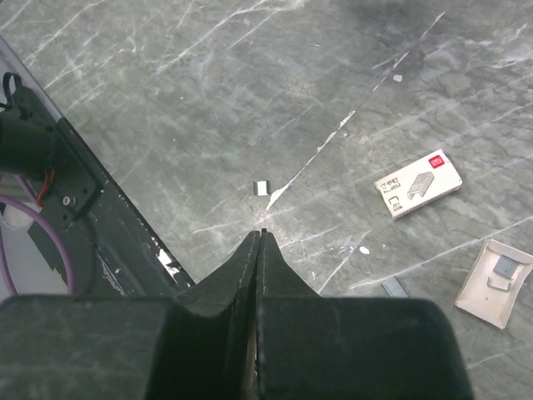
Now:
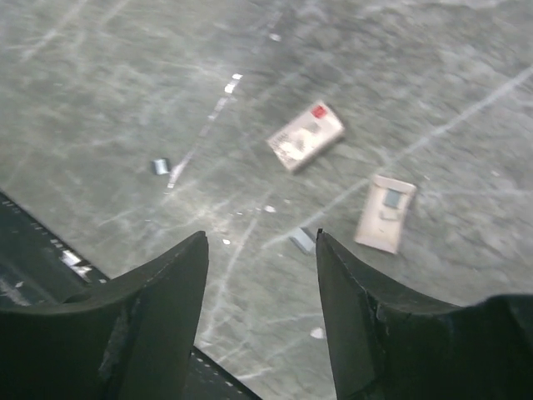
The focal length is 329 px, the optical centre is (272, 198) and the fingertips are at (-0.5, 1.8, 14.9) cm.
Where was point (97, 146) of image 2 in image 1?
[206, 158]
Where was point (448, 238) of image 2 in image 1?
out of view
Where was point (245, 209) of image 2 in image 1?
[338, 245]
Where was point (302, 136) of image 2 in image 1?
[413, 183]
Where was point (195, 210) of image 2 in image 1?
[287, 236]
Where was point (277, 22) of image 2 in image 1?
[401, 63]
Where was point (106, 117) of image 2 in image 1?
[218, 133]
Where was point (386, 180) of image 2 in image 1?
[501, 245]
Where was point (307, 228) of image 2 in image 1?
[401, 279]
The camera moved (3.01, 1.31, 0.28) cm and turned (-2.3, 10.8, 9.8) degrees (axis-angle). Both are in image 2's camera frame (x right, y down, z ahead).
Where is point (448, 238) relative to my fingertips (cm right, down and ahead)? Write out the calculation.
Same point in image 1: out of view, so can't triangulate
Depth ≈ 24.5 cm
Right of the camera = (x − centre x) × depth ÷ focal length = (448 − 272) × 24.5 ÷ 329 = 13.1 cm
Down from the camera = (y − centre y) × depth ÷ focal length = (238 − 198) × 24.5 ÷ 329 = 3.0 cm
Offset = (right, down, depth) − fingertips = (13.1, 3.0, 24.5) − (-0.5, 1.8, 14.9) = (13.6, 1.2, 9.6) cm
Would closing now pinch that exact spot? no
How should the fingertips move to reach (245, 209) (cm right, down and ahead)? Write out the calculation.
Same point in image 1: (338, 245)
Lens distortion: small
With the camera's turn undone = (338, 245) rotated by (2.3, -10.8, -9.8) degrees = (281, 224)
Shift in x = 281 − 245 = 36 px
Pixels from centre = 281 − 272 = 9 px
Depth = (focal length × move right − pixels from centre × move ahead) ÷ shift = (329 × 3.01 − 9 × 0.28) ÷ 36 = (990.29 − 2.52) ÷ 36 = 987.77 ÷ 36 = 27.4 cm
Right of the camera = (x − centre x) × depth ÷ focal length = (245 − 272) × 27.4 ÷ 329 = -2.2 cm
Down from the camera = (y − centre y) × depth ÷ focal length = (209 − 198) × 27.4 ÷ 329 = 0.9 cm
Offset = (right, down, depth) − fingertips = (-2.2, 0.9, 27.4) − (-0.5, 1.8, 14.9) = (-1.7, -0.9, 12.5) cm
Would closing now pinch that exact spot? no
